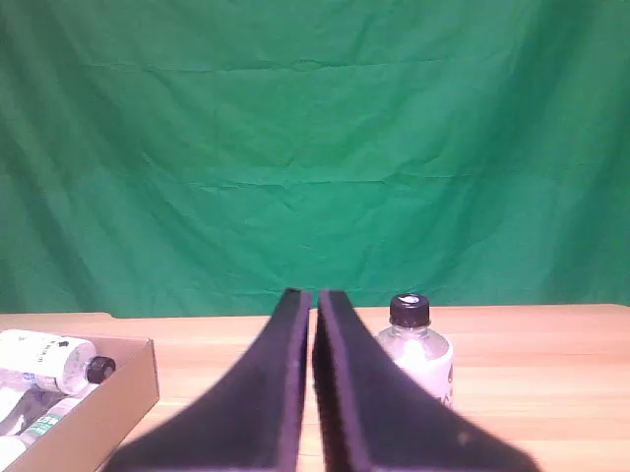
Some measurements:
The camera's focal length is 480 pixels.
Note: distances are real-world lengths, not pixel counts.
A straight line from the spot at pixel (311, 29) to the spot at pixel (352, 369) would be 76.7 cm long.
The distance between the lens and the spot at pixel (82, 134) is 87.8 cm.
In this image, the depth of the spot at pixel (311, 29) is roughly 77.5 cm.
When the spot at pixel (352, 369) and the spot at pixel (393, 98) are compared by camera distance, the farther is the spot at pixel (393, 98).
The distance from the camera to the spot at pixel (139, 93) is 84.1 cm.
The spot at pixel (574, 31) lies at roughly 74.5 cm from the camera.
The spot at pixel (574, 31) and the spot at pixel (139, 93) sit about 70.7 cm from each other.
